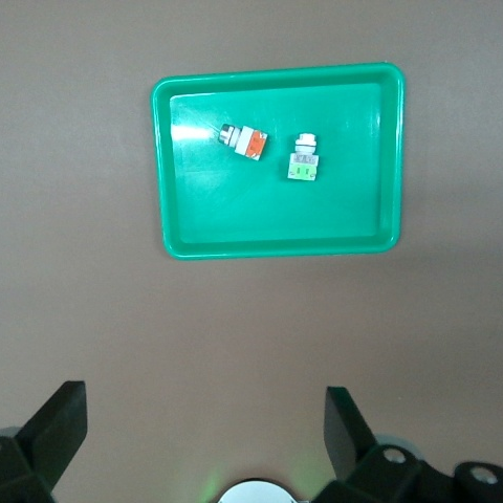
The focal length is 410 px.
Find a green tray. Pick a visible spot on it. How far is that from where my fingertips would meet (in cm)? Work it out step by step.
Where the fingertips would meet: pixel (206, 409), depth ≈ 16.4 cm
Green tray: pixel (230, 204), depth ≈ 59.9 cm
Ahead = object depth − fingertip depth = 59.9 − 16.4 = 43.5 cm
Right of the fingertips ≈ 0.8 cm
Down from the fingertips ≈ -13.7 cm
Total distance = √(ahead² + right² + down²) = √(43.5² + 0.8² + (-13.7)²) = 45.6 cm
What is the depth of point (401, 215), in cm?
58.9
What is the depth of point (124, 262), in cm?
62.7
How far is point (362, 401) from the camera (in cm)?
65.9
